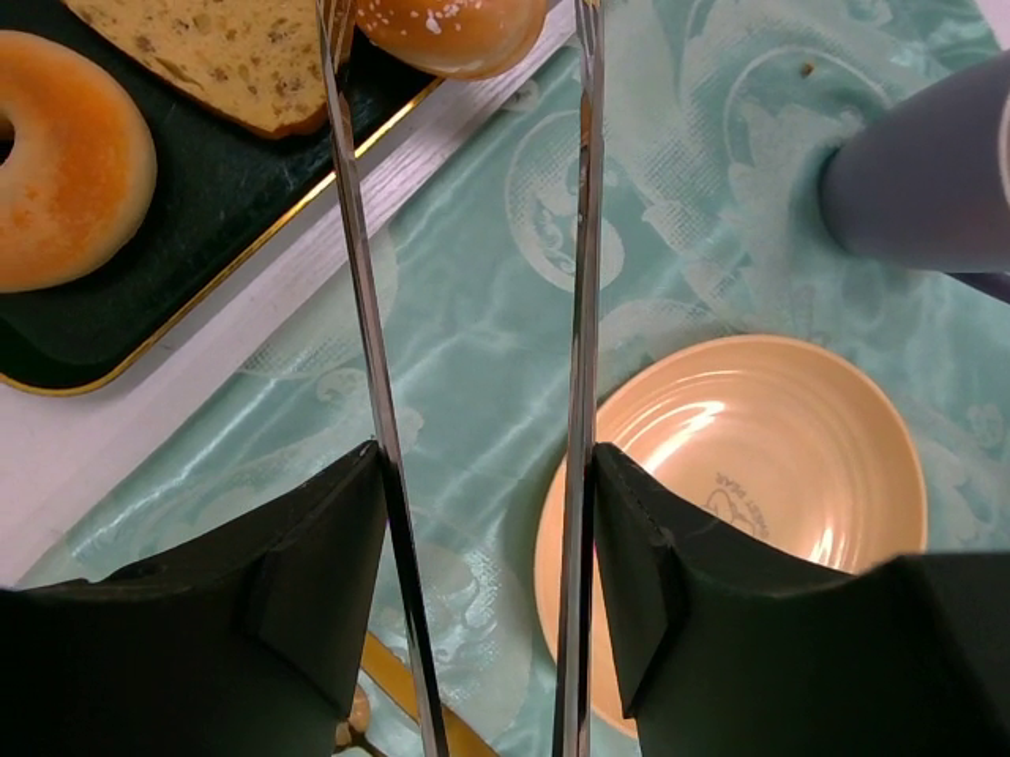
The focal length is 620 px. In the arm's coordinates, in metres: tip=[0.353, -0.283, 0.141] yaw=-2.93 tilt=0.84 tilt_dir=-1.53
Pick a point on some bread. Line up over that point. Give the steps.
Bread: at (243, 55)
Going straight down, the gripper lands at: (443, 406)
Offset right in the image ~ -0.072 m
Offset up in the image ~ 0.130 m
Image right, in the arm's axes = (cos(yaw), sin(yaw)) = (cos(-2.93), sin(-2.93)) = (-0.978, -0.210)
Image up, in the arm's axes = (-sin(yaw), cos(yaw)) = (0.210, -0.978)
Move = offset right * image right + offset up * image up = -0.072 * (-0.978, -0.210) + 0.130 * (0.210, -0.978) = (0.098, -0.112) m
New position = tip + move = (0.353, -0.283) + (0.098, -0.112) = (0.451, -0.395) m
Length of the move = sqrt(0.098**2 + (-0.112)**2) = 0.149 m
Lined up before the move (within 0.02 m)? 0.149 >= 0.02, so no
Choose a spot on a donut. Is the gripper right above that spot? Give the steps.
Donut: at (79, 172)
Going straight down, the gripper lands at: (443, 406)
Offset right in the image ~ -0.123 m
Offset up in the image ~ 0.084 m
Image right, in the arm's axes = (cos(yaw), sin(yaw)) = (cos(-2.93), sin(-2.93)) = (-0.978, -0.210)
Image up, in the arm's axes = (-sin(yaw), cos(yaw)) = (0.210, -0.978)
Move = offset right * image right + offset up * image up = -0.123 * (-0.978, -0.210) + 0.084 * (0.210, -0.978) = (0.138, -0.056) m
New position = tip + move = (0.353, -0.283) + (0.138, -0.056) = (0.491, -0.339) m
Length of the move = sqrt(0.138**2 + (-0.056)**2) = 0.149 m
Lined up (within 0.02 m)? 0.149 >= 0.02, so no
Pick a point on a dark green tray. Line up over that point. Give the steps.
Dark green tray: at (229, 182)
Going straight down, the gripper lands at: (443, 406)
Offset right in the image ~ -0.085 m
Offset up in the image ~ 0.092 m
Image right, in the arm's axes = (cos(yaw), sin(yaw)) = (cos(-2.93), sin(-2.93)) = (-0.978, -0.210)
Image up, in the arm's axes = (-sin(yaw), cos(yaw)) = (0.210, -0.978)
Move = offset right * image right + offset up * image up = -0.085 * (-0.978, -0.210) + 0.092 * (0.210, -0.978) = (0.102, -0.072) m
New position = tip + move = (0.353, -0.283) + (0.102, -0.072) = (0.455, -0.355) m
Length of the move = sqrt(0.102**2 + (-0.072)**2) = 0.125 m
Lined up before the move (within 0.02 m)? 0.125 >= 0.02, so no
